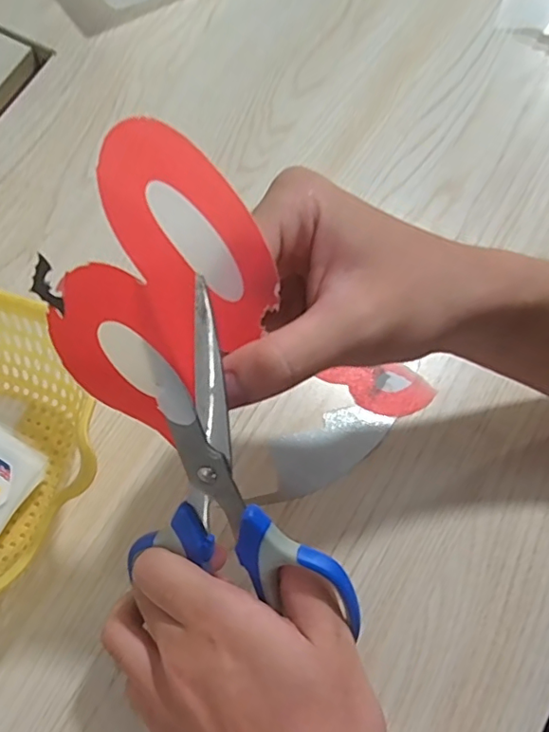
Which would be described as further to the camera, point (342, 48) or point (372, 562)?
point (342, 48)

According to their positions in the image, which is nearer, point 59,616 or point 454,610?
point 59,616

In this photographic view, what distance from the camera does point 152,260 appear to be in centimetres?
19.2

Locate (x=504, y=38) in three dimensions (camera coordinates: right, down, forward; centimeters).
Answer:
(17.5, -24.7, 52.6)

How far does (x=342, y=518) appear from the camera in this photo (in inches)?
12.98

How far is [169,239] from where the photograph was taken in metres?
0.197

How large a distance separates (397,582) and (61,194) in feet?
1.189

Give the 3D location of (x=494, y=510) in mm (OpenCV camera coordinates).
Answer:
(132, 92, 342)

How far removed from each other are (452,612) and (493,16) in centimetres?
47.7

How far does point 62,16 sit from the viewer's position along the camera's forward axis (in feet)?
1.653

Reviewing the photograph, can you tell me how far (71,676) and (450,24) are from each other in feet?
1.872

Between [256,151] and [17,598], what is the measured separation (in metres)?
0.359

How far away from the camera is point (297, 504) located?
33.0cm

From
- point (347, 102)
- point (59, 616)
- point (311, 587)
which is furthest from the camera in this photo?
point (347, 102)

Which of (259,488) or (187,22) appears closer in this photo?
(259,488)

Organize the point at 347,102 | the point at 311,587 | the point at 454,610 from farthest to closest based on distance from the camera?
the point at 347,102
the point at 454,610
the point at 311,587

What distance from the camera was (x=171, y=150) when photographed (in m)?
0.200

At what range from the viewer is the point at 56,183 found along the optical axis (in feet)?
1.406

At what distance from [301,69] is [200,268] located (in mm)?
354

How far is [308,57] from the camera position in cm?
50.5

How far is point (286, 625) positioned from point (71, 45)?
1.605 feet

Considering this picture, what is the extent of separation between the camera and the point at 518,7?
54.2cm

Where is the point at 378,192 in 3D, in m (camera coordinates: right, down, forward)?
(0.071, -0.119, 0.448)
